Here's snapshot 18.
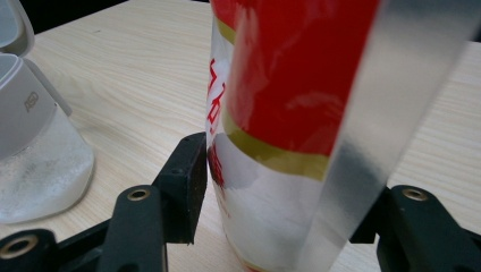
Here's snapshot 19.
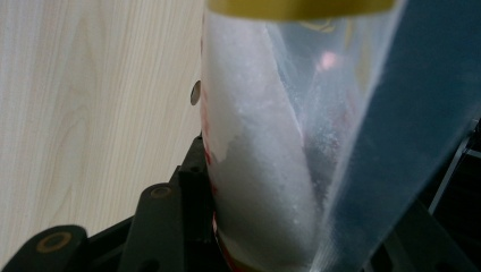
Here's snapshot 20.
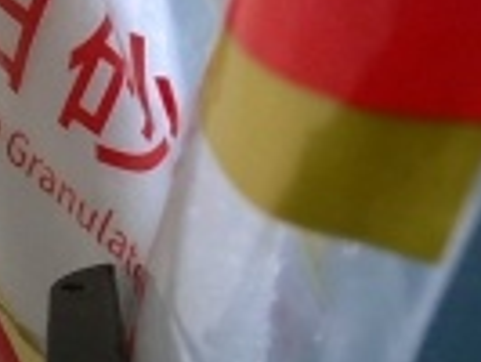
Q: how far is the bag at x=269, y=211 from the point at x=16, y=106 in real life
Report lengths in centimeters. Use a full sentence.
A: The bag at x=269, y=211 lies at a distance from the point at x=16, y=106 of about 8.3 cm.
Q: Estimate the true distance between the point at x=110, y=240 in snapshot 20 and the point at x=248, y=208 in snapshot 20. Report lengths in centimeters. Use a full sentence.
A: As the crow flies, the point at x=110, y=240 in snapshot 20 to the point at x=248, y=208 in snapshot 20 is 6.3 cm.
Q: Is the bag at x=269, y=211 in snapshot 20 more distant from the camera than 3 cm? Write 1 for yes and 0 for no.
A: 1
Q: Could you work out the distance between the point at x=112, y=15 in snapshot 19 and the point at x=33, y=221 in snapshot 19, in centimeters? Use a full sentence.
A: The distance separating the point at x=112, y=15 in snapshot 19 and the point at x=33, y=221 in snapshot 19 is roughly 19.8 cm.
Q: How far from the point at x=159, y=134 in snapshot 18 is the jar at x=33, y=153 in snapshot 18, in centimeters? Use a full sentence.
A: The distance separating the jar at x=33, y=153 in snapshot 18 and the point at x=159, y=134 in snapshot 18 is roughly 10.9 cm.
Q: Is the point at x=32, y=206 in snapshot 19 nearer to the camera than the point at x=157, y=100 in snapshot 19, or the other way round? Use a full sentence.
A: Comparing the point at x=157, y=100 in snapshot 19 with the point at x=32, y=206 in snapshot 19, the nearer to the camera is the point at x=32, y=206 in snapshot 19.
